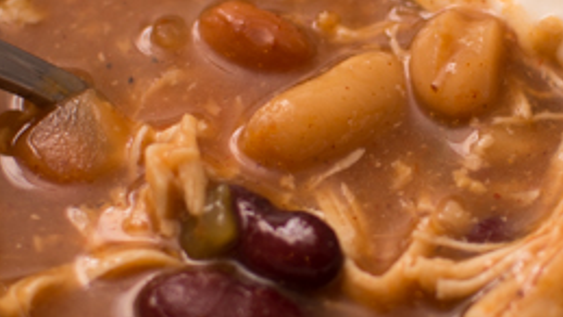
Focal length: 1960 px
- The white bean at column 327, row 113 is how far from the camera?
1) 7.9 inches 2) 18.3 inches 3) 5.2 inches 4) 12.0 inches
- 1
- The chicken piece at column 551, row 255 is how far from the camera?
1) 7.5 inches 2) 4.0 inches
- 1
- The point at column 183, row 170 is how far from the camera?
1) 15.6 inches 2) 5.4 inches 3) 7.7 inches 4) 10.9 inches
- 3
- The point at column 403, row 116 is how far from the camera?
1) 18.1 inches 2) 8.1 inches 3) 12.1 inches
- 2
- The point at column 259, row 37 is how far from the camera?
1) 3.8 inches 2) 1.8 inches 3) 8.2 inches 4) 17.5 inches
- 3
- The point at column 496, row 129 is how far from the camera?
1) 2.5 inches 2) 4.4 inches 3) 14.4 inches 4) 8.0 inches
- 4
